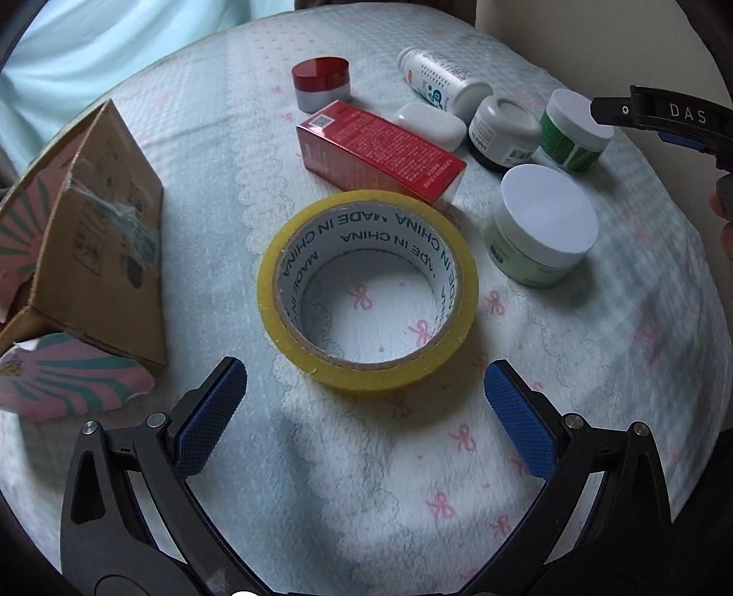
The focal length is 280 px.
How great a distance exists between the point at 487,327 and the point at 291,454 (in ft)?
0.352

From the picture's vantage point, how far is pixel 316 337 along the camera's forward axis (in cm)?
12.7

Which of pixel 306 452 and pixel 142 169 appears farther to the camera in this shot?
pixel 142 169

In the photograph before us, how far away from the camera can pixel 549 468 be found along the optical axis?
53 millimetres

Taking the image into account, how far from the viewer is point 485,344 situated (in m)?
0.122

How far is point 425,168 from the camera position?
0.134 metres

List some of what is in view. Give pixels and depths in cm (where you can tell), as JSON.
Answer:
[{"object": "red rectangular carton", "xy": [380, 151], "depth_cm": 13.8}, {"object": "open brown cardboard box", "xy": [99, 243]}, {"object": "pale checked fleece blanket", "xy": [366, 482], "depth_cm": 9.7}]

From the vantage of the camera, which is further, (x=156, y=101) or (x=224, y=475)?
(x=156, y=101)

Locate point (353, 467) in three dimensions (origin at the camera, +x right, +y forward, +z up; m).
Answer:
(-0.005, 0.100, -0.078)

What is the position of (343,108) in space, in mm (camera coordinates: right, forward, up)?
(-14, 152, 108)

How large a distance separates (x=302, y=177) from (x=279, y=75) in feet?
0.538

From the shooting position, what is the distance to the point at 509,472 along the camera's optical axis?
0.095 meters

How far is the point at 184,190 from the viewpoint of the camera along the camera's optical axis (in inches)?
6.50

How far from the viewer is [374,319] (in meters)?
0.129

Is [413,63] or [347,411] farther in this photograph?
[413,63]

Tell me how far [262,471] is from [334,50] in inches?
15.21

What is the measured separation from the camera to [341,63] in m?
0.188

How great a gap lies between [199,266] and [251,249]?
3.5 centimetres
